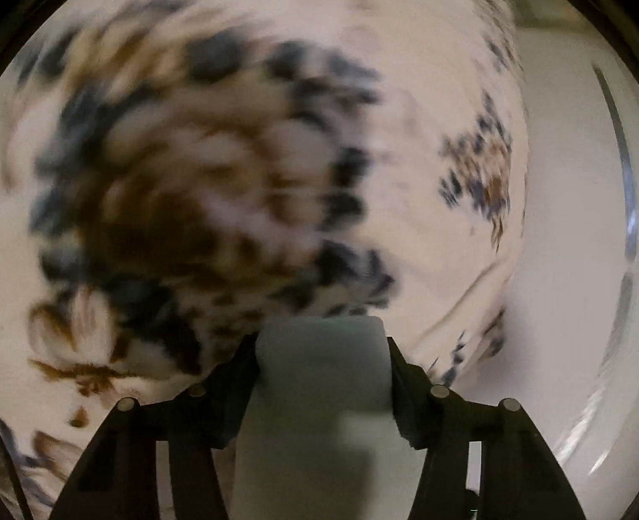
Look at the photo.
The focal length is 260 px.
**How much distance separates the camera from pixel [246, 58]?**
approx. 7.4 centimetres

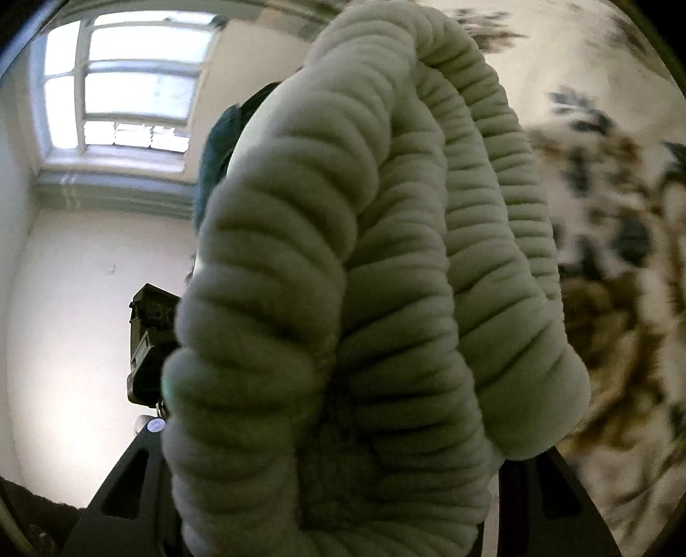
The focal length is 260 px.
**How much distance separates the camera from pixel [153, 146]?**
approx. 154.0 centimetres

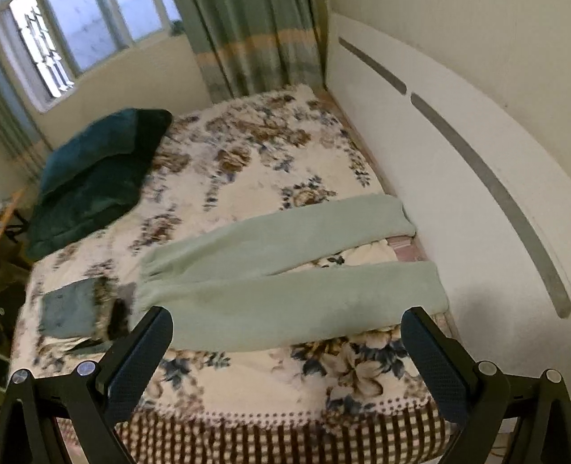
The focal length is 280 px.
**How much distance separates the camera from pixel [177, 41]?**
approx. 133.5 centimetres

